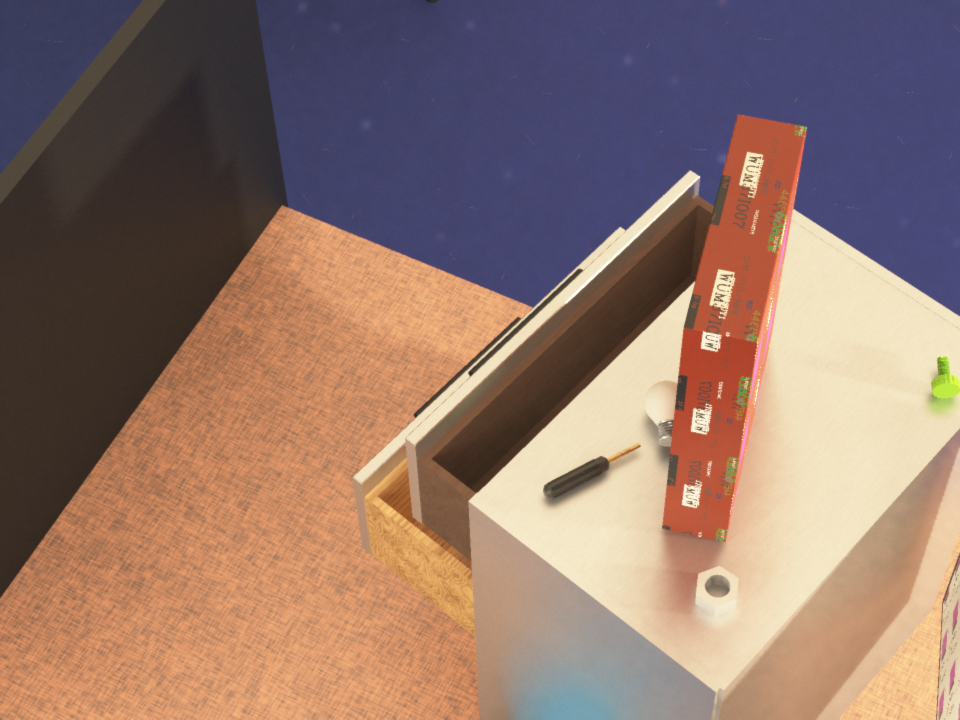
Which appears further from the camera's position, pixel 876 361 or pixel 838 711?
pixel 838 711

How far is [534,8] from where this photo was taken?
12.180ft

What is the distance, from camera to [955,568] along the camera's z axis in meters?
1.945

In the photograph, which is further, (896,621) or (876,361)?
(896,621)

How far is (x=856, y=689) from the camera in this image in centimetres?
209.0

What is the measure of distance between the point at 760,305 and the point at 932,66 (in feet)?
7.475

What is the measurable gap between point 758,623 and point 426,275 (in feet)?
2.897

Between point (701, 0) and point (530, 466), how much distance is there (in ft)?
7.020

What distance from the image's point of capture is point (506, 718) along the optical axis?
2.020 metres

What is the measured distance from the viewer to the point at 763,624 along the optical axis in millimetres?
1650

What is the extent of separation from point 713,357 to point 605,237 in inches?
76.96

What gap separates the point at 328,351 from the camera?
2371mm

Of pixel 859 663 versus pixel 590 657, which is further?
pixel 859 663

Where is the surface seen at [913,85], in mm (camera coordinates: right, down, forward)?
(751, -475, 3593)

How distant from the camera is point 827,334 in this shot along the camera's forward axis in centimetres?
180.4

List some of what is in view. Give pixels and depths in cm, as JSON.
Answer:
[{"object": "screwdriver", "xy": [582, 474], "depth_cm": 171.4}, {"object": "box", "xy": [731, 325], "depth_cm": 145.8}]

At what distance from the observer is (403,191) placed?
3.486m

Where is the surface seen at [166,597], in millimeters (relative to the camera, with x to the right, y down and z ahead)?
(-332, 252, 2200)
